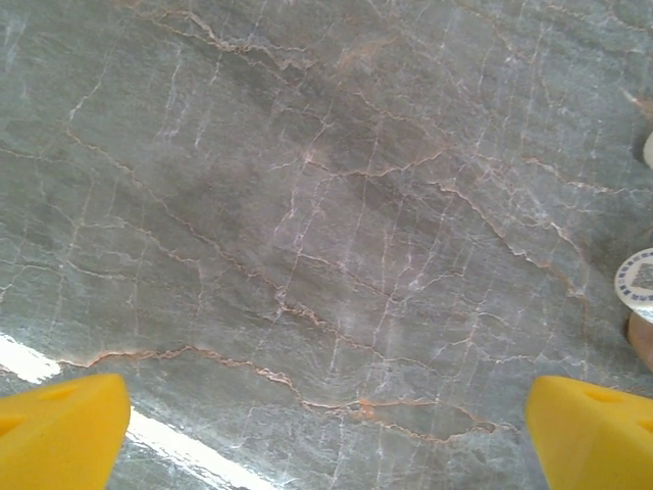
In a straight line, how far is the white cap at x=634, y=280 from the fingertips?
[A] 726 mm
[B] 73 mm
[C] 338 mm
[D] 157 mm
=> [D] 157 mm
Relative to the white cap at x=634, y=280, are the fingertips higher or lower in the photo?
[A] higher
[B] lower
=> [B] lower
